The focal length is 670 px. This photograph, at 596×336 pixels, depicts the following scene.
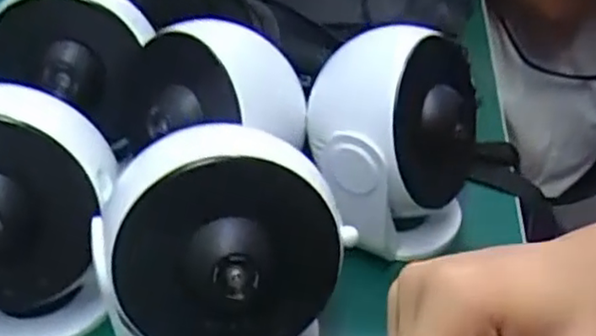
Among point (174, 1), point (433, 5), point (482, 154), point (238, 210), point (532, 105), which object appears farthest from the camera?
point (532, 105)

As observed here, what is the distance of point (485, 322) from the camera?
0.537 feet

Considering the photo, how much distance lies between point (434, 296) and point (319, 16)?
2.220ft

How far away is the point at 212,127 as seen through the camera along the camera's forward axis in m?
0.316

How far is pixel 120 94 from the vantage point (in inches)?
16.77

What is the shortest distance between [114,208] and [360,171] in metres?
0.127

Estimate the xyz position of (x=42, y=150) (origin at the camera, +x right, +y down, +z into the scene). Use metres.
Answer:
(-0.115, -0.007, 0.321)

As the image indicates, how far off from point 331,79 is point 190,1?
0.602ft

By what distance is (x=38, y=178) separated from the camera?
325 millimetres

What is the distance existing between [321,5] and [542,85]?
0.956 feet

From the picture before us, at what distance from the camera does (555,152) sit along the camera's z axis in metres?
0.867

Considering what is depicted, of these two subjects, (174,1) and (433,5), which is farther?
(433,5)

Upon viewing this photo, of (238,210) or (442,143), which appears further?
(442,143)

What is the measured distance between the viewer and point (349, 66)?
38.3 centimetres

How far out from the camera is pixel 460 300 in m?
0.165

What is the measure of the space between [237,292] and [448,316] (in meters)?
0.139

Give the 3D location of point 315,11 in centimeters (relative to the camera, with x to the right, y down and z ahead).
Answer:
(2.3, -18.1, 80.2)

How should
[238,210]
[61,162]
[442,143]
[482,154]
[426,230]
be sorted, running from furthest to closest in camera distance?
[482,154] → [426,230] → [442,143] → [61,162] → [238,210]

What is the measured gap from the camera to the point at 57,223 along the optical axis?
13.12 inches

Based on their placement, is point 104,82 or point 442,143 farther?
point 104,82

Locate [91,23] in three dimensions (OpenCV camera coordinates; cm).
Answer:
(-12.1, -8.5, 42.3)

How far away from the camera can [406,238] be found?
41.2 cm
